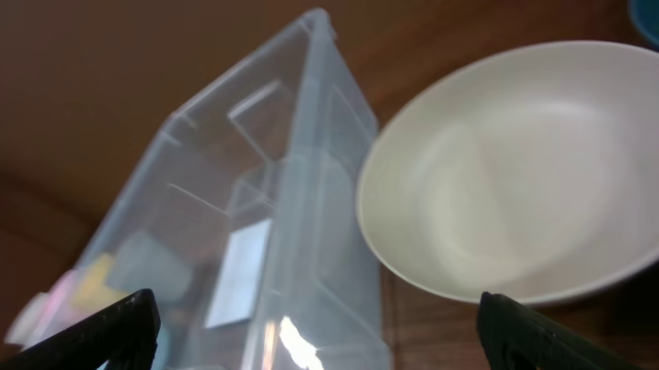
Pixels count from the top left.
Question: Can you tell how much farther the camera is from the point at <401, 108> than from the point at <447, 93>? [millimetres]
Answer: 85 mm.

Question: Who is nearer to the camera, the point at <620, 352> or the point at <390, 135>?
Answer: The point at <620, 352>.

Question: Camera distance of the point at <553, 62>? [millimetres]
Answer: 249 mm.

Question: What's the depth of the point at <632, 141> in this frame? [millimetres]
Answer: 213 mm.

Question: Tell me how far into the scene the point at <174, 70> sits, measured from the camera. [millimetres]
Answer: 626 mm.

